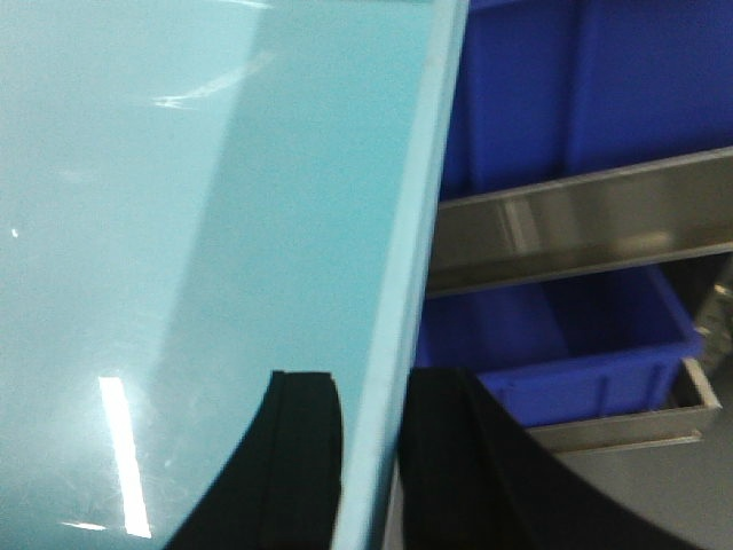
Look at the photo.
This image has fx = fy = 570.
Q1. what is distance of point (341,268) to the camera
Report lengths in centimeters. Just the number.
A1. 21.4

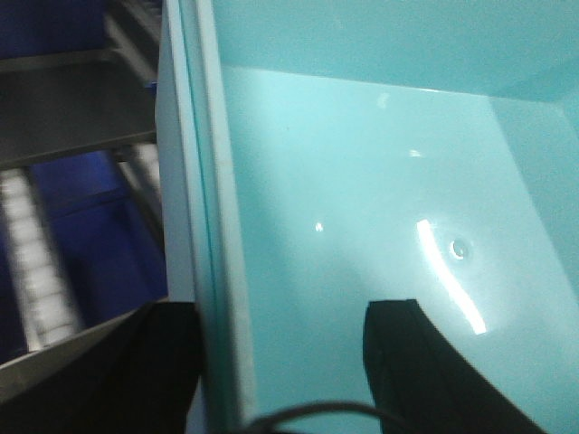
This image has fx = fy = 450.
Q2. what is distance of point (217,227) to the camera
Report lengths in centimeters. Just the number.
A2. 11.1

